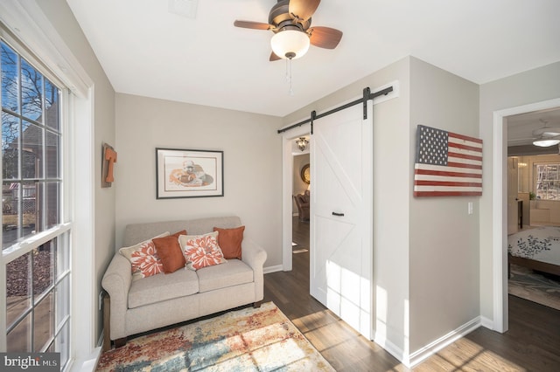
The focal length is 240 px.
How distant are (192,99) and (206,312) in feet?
8.37

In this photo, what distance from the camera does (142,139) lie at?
9.73 feet

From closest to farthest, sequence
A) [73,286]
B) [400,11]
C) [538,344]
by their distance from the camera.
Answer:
[400,11] → [73,286] → [538,344]

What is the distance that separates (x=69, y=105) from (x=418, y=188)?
274cm

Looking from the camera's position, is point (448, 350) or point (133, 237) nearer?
point (448, 350)

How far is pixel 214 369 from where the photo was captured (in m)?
1.85

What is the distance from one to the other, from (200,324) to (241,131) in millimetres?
2531

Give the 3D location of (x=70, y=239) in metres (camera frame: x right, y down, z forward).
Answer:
(-1.52, 0.39, 1.72)

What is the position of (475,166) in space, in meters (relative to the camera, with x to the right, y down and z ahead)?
(1.94, -0.20, 2.35)

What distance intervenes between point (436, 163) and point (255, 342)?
2254 millimetres

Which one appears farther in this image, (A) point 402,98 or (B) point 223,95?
(B) point 223,95

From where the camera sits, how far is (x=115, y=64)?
2143 mm

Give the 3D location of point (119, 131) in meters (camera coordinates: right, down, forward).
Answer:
(-1.93, -0.66, 2.84)

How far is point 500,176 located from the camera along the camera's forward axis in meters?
2.33

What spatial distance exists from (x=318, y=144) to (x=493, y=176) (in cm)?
179

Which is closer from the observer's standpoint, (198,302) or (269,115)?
(198,302)

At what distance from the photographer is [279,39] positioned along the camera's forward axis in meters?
1.33

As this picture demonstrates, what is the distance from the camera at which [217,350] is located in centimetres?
205

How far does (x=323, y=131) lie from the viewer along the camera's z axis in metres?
2.82

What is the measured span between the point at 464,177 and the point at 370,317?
159 cm

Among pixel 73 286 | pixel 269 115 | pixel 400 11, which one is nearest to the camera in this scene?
pixel 400 11

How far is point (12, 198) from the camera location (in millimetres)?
1112

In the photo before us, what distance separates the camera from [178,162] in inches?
124
